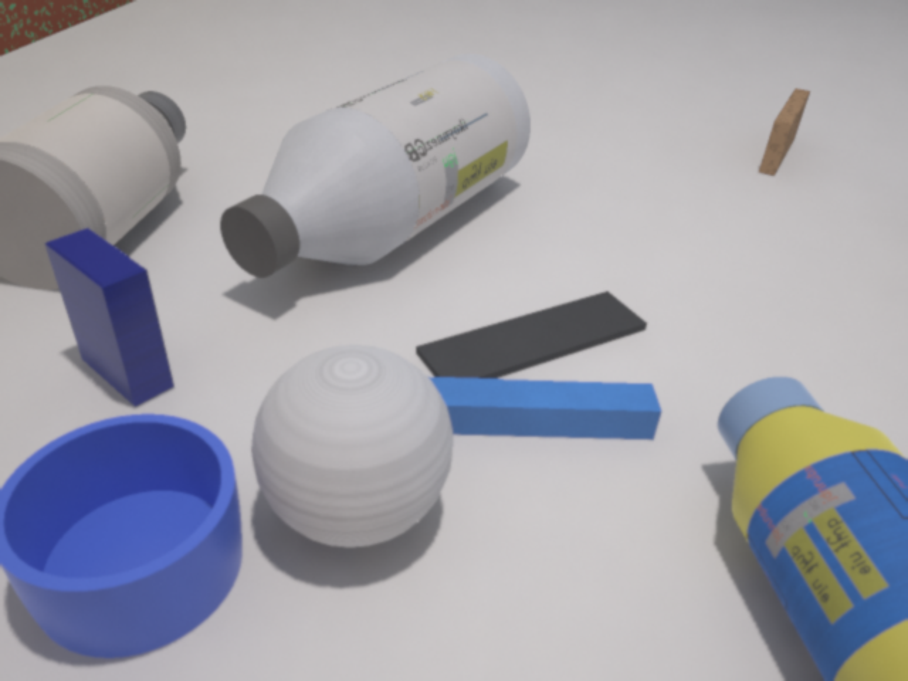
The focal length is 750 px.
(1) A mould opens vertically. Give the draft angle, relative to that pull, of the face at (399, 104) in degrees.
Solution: roughly 76 degrees
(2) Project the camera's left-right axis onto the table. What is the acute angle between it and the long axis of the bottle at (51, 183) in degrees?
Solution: roughly 80 degrees
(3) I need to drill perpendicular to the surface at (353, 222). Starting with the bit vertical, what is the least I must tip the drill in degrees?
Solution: roughly 86 degrees
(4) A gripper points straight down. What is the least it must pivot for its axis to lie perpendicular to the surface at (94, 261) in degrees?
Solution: roughly 0 degrees
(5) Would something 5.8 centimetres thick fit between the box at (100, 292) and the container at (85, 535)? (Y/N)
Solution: N
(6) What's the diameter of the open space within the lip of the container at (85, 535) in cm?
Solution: roughly 5.2 centimetres
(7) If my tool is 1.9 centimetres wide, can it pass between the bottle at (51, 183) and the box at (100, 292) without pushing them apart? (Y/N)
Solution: Y
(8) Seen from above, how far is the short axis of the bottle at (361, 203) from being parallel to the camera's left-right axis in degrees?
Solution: roughly 31 degrees
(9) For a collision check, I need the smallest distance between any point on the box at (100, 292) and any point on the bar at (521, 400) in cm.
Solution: roughly 7.3 centimetres
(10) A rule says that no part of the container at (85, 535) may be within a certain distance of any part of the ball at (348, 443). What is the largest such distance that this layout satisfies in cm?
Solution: roughly 0.5 centimetres
